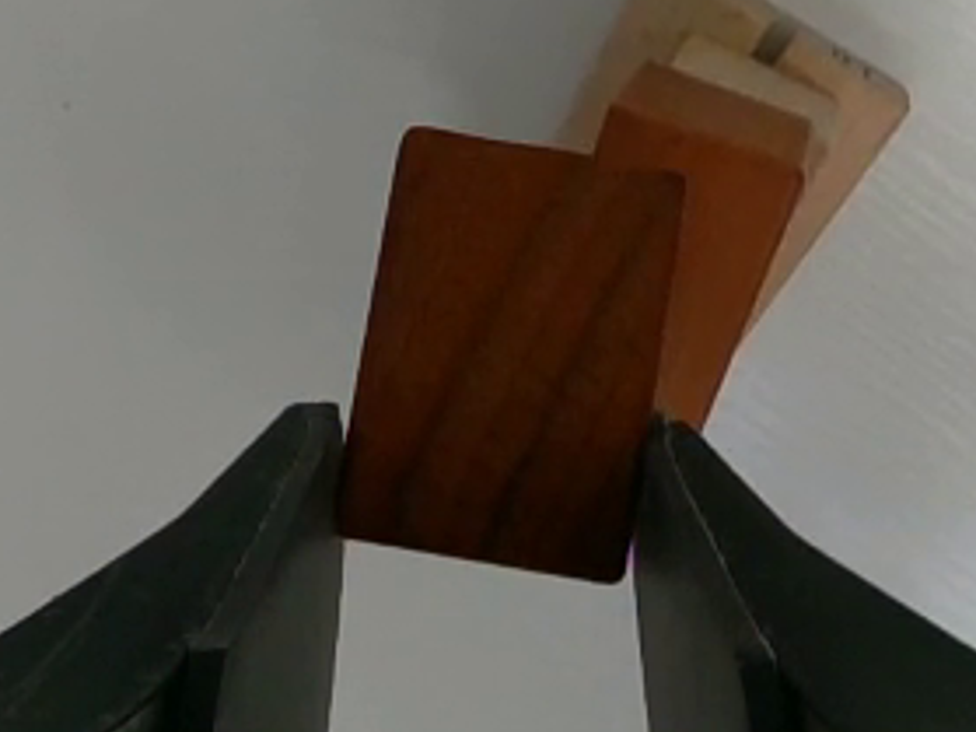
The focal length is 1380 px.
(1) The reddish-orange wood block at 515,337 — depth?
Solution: Approximately 13.9 cm
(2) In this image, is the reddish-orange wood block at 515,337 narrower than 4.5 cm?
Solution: Yes
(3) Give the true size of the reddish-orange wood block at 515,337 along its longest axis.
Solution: Approximately 4.1 cm
